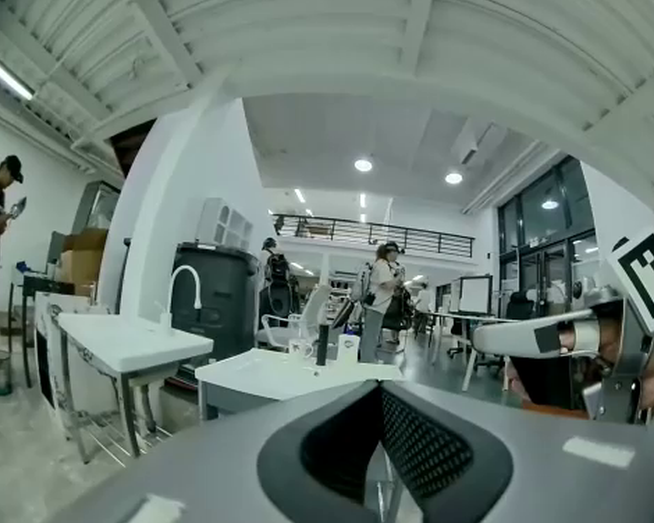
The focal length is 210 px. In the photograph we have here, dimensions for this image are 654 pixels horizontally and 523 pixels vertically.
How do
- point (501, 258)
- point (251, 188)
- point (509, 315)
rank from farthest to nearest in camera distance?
point (501, 258)
point (251, 188)
point (509, 315)

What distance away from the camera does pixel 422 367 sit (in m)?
2.271

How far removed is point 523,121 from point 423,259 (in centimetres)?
525.6

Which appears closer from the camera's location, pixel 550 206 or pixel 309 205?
pixel 550 206

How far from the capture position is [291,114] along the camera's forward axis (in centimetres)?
506.3

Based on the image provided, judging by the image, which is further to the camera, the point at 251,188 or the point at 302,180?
the point at 302,180

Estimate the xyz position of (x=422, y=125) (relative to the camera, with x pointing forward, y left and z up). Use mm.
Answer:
(4475, -2197, 3475)

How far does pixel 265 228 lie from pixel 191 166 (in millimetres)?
2254

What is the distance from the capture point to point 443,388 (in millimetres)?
1587

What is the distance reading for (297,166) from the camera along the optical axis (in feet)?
22.565

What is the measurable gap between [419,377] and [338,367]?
167.8 centimetres

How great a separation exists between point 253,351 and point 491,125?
594.1 cm

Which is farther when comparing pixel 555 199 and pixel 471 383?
pixel 555 199

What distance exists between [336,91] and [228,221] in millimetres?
2172

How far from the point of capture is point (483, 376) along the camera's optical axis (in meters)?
1.797

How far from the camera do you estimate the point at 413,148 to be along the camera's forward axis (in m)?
5.184

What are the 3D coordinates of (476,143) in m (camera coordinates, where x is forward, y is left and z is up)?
(3.975, -3.430, 2.993)

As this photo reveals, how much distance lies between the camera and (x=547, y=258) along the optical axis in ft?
10.466

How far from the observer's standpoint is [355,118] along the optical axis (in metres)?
4.840

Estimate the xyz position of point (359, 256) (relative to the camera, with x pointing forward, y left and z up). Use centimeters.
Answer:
(634.1, -97.9, 15.7)

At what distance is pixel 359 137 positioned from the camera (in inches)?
210.60

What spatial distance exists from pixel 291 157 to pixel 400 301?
18.725 ft

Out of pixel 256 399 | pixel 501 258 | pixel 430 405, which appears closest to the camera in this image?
pixel 430 405
